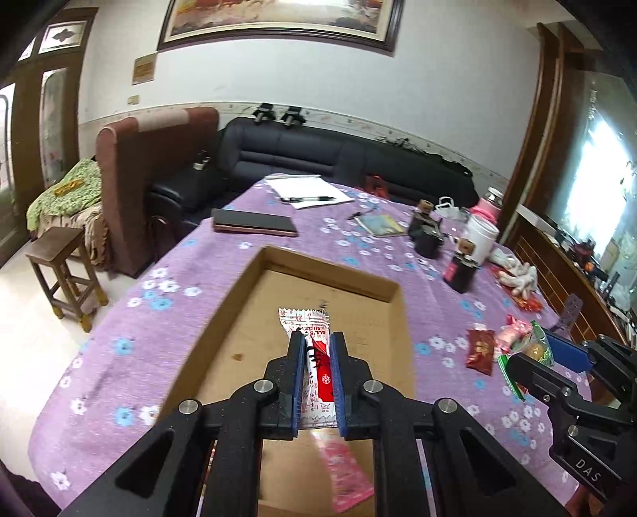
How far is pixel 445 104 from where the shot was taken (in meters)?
1.24

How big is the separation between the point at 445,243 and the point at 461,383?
41.5 cm

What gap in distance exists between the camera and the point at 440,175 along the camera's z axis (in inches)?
54.09

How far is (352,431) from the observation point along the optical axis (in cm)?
6.5

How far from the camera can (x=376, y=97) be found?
4.300ft

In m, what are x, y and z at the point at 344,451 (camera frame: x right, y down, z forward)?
(0.024, 0.145, 0.161)

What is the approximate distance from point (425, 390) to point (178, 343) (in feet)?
0.93

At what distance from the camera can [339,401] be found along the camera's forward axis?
7.6 centimetres

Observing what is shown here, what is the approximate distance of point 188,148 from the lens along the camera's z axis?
1.26 m

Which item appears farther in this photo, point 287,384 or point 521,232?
point 521,232

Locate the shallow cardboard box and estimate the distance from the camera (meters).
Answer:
[223,318], 0.247 meters

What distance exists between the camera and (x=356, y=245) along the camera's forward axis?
47.1cm

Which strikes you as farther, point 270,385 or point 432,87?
point 432,87

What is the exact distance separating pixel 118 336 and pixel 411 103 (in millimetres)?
1883

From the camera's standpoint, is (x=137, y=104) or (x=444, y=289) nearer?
(x=444, y=289)

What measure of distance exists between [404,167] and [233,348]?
150.9 centimetres

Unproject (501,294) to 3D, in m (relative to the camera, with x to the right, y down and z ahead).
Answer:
(0.402, 0.044, 0.416)

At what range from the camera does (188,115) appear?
44.35 inches
